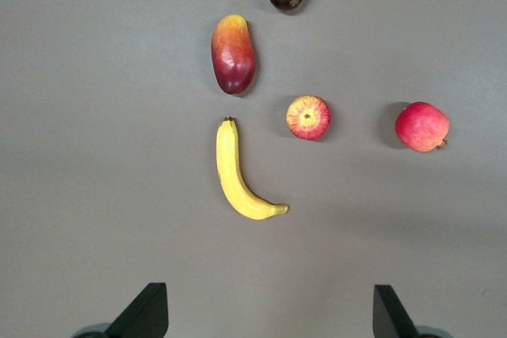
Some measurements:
gripper left or right of the apple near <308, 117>?
left
Considering only down and up in the image, which one backs the gripper off from the apple?
down
To bring the apple to the pinkish-red round fruit near <422, 126>, is the motion to the right or to the left in the image?
right
To bring the banana to the pinkish-red round fruit near <422, 126>, should the robot move it toward the left or the right side of the image?
right
Regarding the picture, is the banana down or up from the pinkish-red round fruit near <422, 126>?
down
